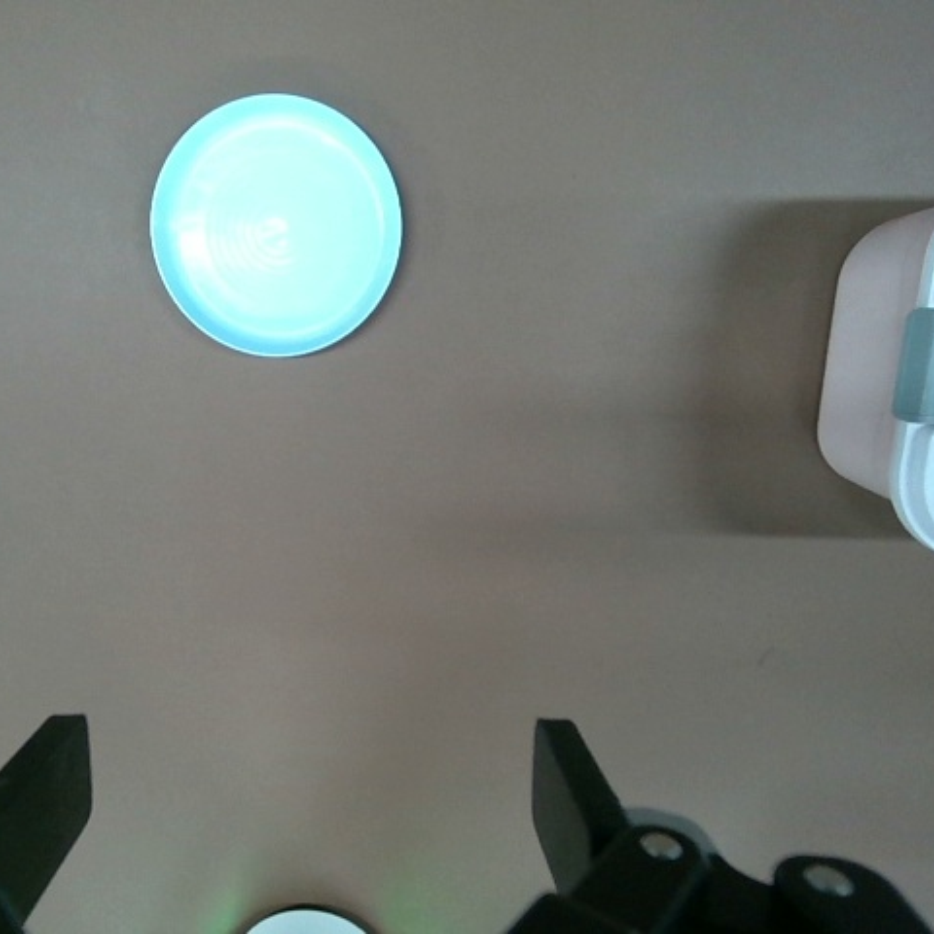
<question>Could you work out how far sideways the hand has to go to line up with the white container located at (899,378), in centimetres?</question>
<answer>32.6 right</answer>
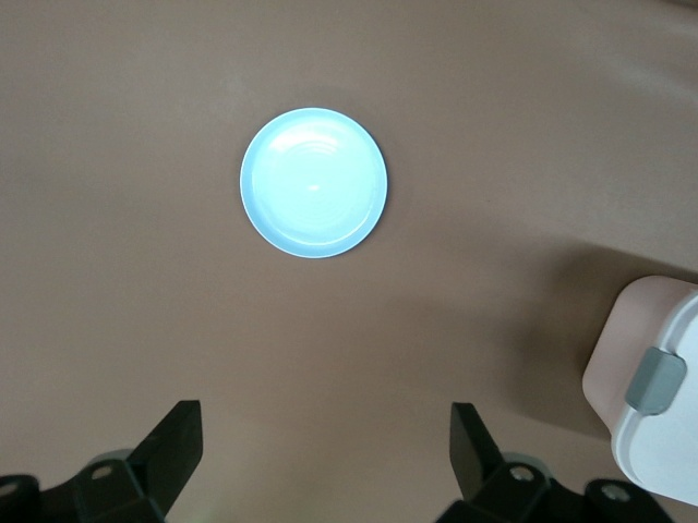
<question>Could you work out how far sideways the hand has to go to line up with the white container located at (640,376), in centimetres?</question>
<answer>29.9 right</answer>
